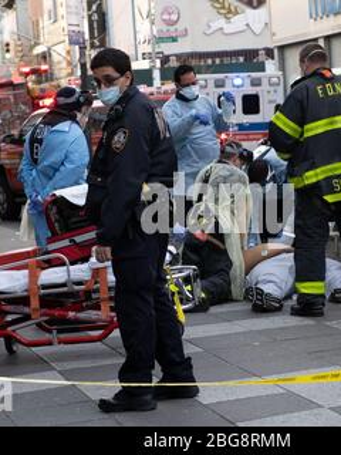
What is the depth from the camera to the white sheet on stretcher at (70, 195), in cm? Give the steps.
Opposite edges: (53, 193), (88, 185)
Actual size across the view ≈ 24.6 cm
Apparent size = √((88 − 53)² + (193 − 185)²) = 36 px
Focal length ≈ 1130 px
Distance = focal length × actual size ÷ apparent size = 1130 × 24.6 ÷ 36 = 772.2 cm
